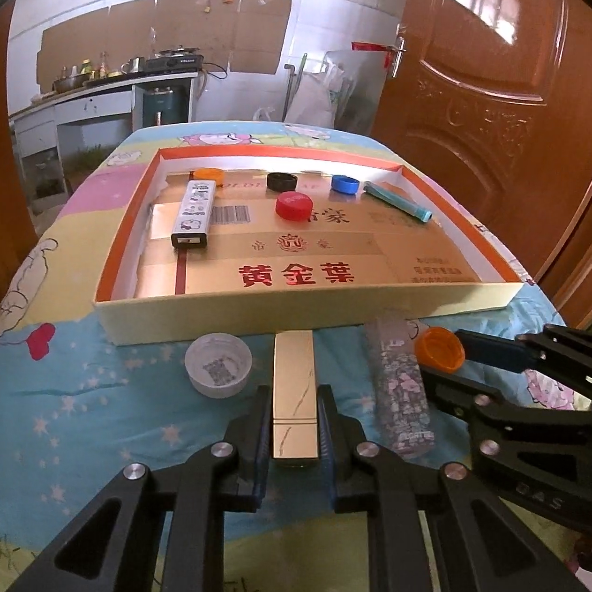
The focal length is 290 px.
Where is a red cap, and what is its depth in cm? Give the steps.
Pixel: (292, 204)
Endpoints: (276, 201), (312, 210)
Size in pixels = √((312 − 276)² + (210 − 201)²) = 37 px
Physical size ≈ 2.9 cm
Depth = focal length × physical size ÷ size in pixels = 290 × 2.9 ÷ 37 = 22.7 cm
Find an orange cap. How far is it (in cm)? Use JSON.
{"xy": [208, 172], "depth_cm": 24.7}
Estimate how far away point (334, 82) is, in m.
1.048
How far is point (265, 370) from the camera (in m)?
0.137
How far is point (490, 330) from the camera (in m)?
0.179
